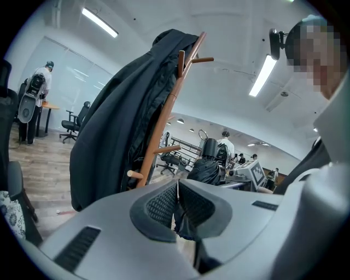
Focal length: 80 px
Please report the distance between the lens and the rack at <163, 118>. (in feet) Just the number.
0.9

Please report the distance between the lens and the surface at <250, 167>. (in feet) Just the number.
0.6

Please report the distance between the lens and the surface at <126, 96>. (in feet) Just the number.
0.7

